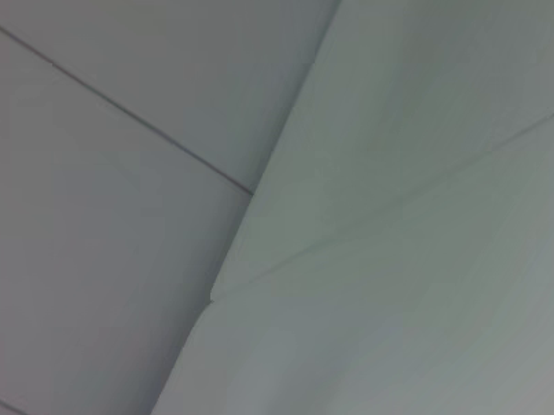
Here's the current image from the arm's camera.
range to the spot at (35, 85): 1.046 meters
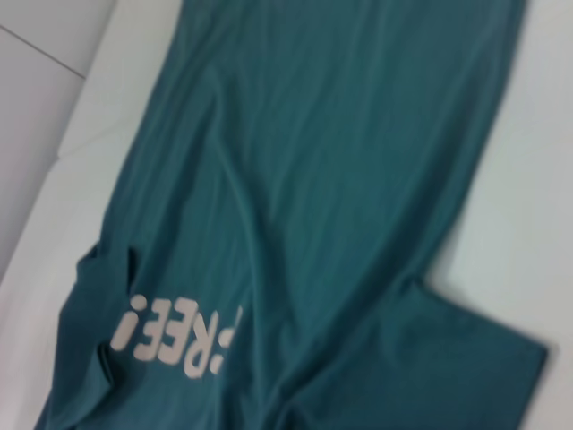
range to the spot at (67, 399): 0.509 meters
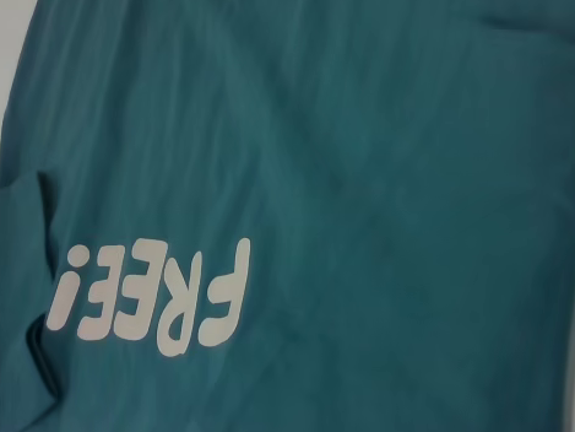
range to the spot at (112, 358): 0.391 meters
